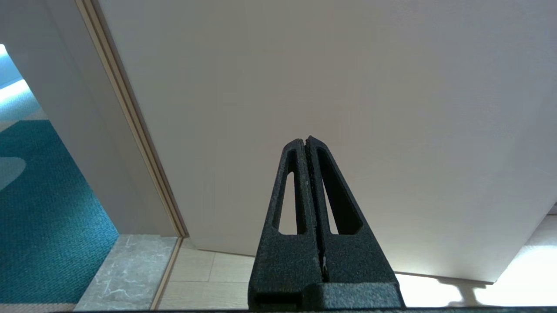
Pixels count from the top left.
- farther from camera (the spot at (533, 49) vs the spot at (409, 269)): spot at (409, 269)
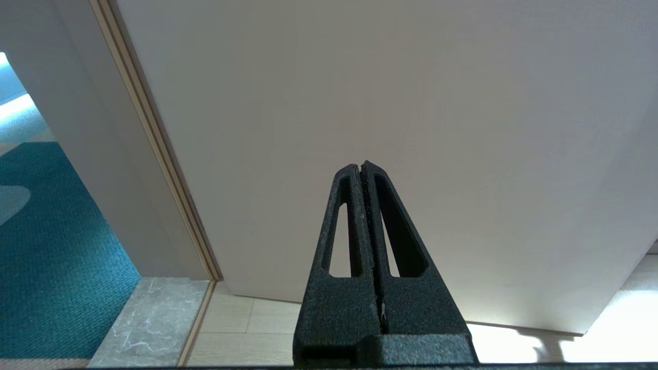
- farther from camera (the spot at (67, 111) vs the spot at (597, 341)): spot at (597, 341)
